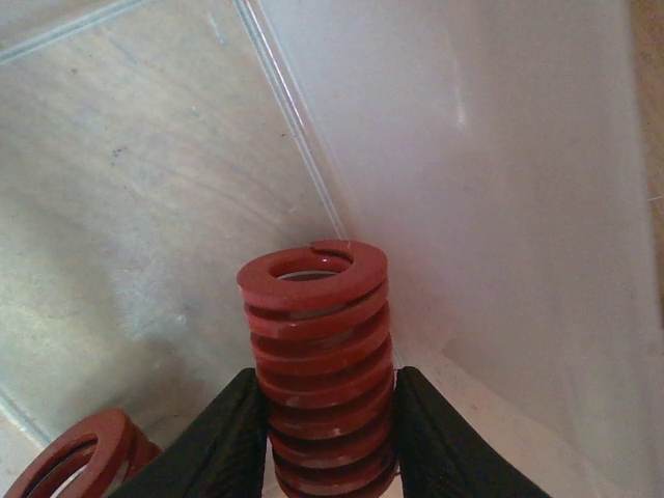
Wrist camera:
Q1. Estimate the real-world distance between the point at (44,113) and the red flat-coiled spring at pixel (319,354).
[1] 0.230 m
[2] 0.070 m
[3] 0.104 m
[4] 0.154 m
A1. 2

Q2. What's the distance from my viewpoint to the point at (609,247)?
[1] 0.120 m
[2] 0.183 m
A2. 1

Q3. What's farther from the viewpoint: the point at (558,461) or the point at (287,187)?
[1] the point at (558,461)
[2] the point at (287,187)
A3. 1

